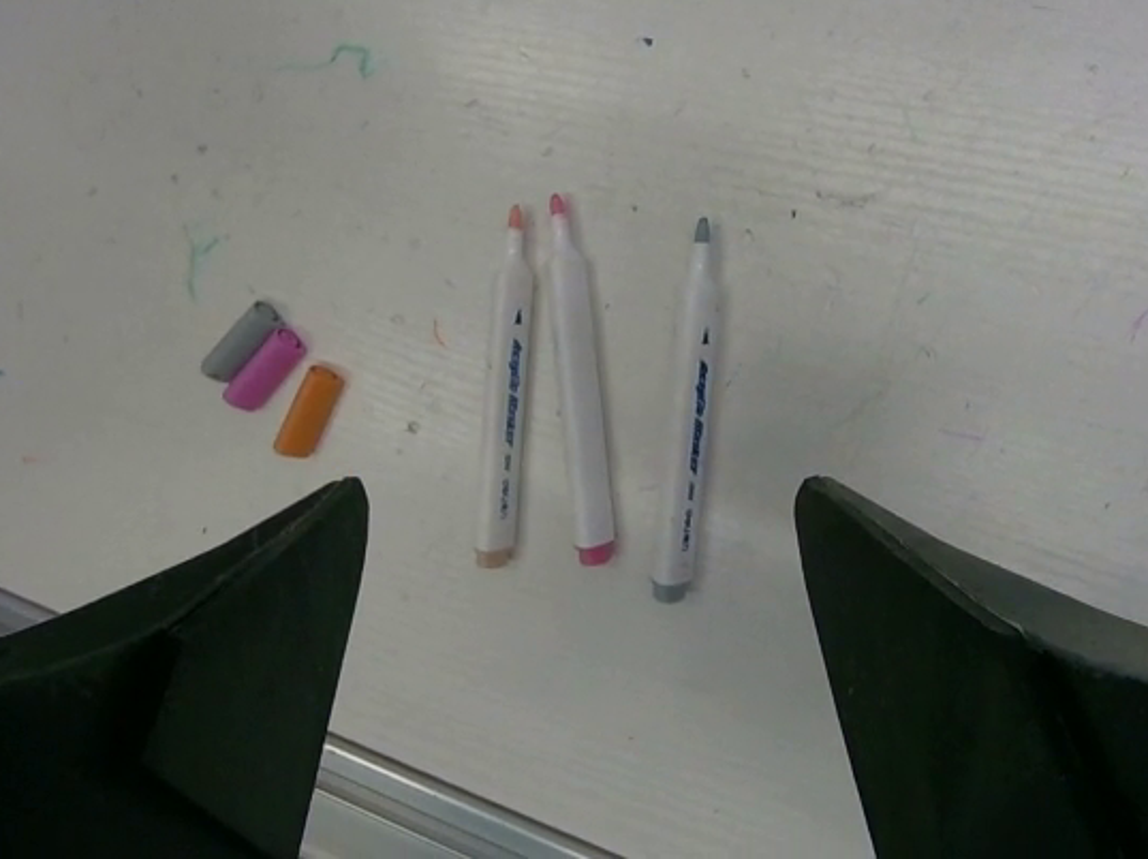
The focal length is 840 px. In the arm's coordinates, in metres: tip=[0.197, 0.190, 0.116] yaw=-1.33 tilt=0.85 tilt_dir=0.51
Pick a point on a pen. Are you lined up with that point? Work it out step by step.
Pen: pixel (695, 336)
Spot straight below the gripper: (688, 397)
Offset right in the picture ≈ 0.001 m
Offset up in the picture ≈ 0.018 m
Picture right, in the arm's axes = (cos(yaw), sin(yaw)) = (cos(-1.33), sin(-1.33)) = (0.238, -0.971)
Picture up, in the arm's axes = (-sin(yaw), cos(yaw)) = (0.971, 0.238)
Move = offset right × picture right + offset up × picture up = 0.001 × (0.238, -0.971) + 0.018 × (0.971, 0.238) = (0.018, 0.003) m
Target = tip + move = (0.197, 0.190) + (0.018, 0.003) = (0.215, 0.193) m
Length of the move = √(0.018² + 0.003²) = 0.018 m
Lined up (within 0.02 m)? 0.018 < 0.02, so yes
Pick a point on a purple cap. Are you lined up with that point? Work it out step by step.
Purple cap: pixel (274, 362)
Spot straight below the gripper: (688, 397)
Offset right in the picture ≈ -0.139 m
Offset up in the picture ≈ 0.008 m
Picture right, in the arm's axes = (cos(yaw), sin(yaw)) = (cos(-1.33), sin(-1.33)) = (0.238, -0.971)
Picture up, in the arm's axes = (-sin(yaw), cos(yaw)) = (0.971, 0.238)
Move = offset right × picture right + offset up × picture up = -0.139 × (0.238, -0.971) + 0.008 × (0.971, 0.238) = (-0.025, 0.137) m
Target = tip + move = (0.197, 0.190) + (-0.025, 0.137) = (0.172, 0.327) m
Length of the move = √((-0.025)² + 0.137²) = 0.139 m
Lined up (within 0.02 m)? 0.139 ≥ 0.02, so no
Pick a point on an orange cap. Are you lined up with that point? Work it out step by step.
Orange cap: pixel (317, 398)
Spot straight below the gripper: (688, 397)
Offset right in the picture ≈ -0.122 m
Offset up in the picture ≈ -0.003 m
Picture right, in the arm's axes = (cos(yaw), sin(yaw)) = (cos(-1.33), sin(-1.33)) = (0.238, -0.971)
Picture up, in the arm's axes = (-sin(yaw), cos(yaw)) = (0.971, 0.238)
Move = offset right × picture right + offset up × picture up = -0.122 × (0.238, -0.971) + (-0.003) × (0.971, 0.238) = (-0.032, 0.118) m
Target = tip + move = (0.197, 0.190) + (-0.032, 0.118) = (0.165, 0.308) m
Length of the move = √((-0.032)² + 0.118²) = 0.122 m
Lined up (within 0.02 m)? 0.122 ≥ 0.02, so no
